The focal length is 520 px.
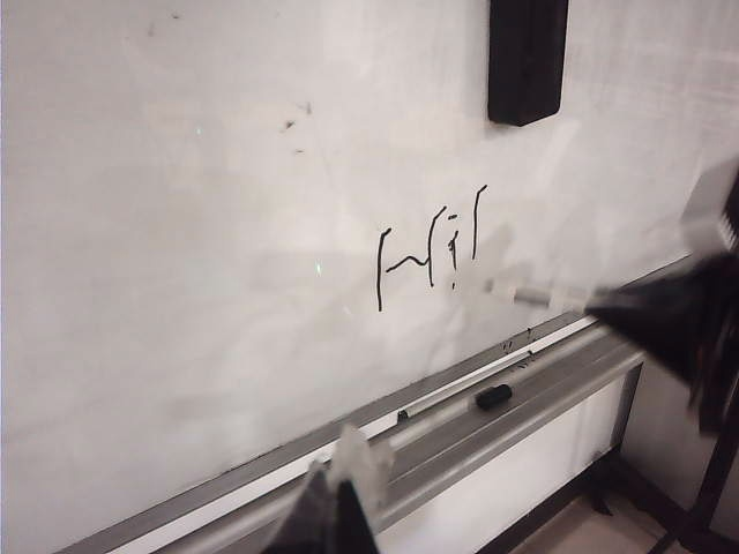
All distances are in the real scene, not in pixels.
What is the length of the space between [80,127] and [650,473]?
172.6 centimetres

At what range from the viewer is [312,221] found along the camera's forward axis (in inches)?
12.67

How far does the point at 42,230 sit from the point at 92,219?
0.021 m

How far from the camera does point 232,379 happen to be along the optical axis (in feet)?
1.085

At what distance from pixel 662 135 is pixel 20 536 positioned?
0.630m

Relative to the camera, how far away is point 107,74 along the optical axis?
0.228 m

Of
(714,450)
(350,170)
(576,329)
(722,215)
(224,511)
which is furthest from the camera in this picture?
(714,450)

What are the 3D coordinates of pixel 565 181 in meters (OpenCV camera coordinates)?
(0.170, -0.088, 0.473)

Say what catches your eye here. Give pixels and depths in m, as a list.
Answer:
- black eraser [528, 59]: 0.347 m
- writing [428, 254]: 0.399 m
- blurred pale bar [534, 296]: 0.416 m
- narrow whiteboard tray [508, 417]: 0.469 m

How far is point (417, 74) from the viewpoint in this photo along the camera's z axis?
1.077ft

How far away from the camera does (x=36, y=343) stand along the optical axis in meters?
0.252

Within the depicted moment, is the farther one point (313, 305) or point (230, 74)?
point (313, 305)

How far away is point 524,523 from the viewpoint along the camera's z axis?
1.451 meters

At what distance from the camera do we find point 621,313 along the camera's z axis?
35.0 centimetres

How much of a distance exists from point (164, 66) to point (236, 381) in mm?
187

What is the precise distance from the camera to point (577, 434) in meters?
1.460

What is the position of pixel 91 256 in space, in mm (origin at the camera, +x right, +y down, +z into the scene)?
(-137, -11, 252)

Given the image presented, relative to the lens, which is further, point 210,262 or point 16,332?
point 210,262
